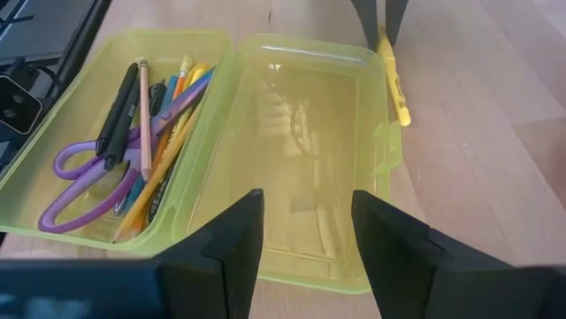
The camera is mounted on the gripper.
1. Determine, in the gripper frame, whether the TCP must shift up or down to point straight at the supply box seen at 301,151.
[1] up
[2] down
2
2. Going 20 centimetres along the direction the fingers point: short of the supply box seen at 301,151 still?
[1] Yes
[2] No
2
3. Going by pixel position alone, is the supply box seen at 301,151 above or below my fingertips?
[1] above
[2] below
1
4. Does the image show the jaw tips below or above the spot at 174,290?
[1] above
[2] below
1
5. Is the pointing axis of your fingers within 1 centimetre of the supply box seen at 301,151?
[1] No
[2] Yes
1
